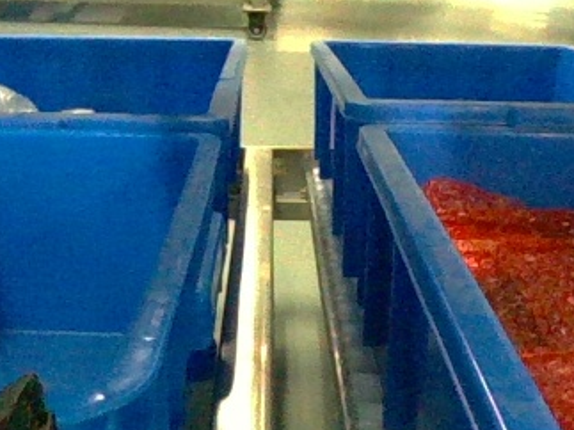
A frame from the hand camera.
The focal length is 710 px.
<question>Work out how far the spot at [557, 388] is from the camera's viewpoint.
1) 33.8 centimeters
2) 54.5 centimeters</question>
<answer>1</answer>
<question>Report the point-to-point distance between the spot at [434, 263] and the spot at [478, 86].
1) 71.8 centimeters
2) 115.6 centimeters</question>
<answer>1</answer>
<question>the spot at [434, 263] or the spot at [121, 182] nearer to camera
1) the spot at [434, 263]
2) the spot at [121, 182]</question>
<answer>1</answer>
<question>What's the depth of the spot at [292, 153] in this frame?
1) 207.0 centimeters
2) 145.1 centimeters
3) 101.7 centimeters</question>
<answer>3</answer>
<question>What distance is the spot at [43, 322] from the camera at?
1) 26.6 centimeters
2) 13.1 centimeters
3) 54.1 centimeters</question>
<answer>3</answer>
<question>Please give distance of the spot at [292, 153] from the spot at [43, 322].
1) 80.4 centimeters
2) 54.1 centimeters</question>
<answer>2</answer>
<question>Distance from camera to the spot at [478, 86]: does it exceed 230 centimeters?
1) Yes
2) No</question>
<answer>2</answer>
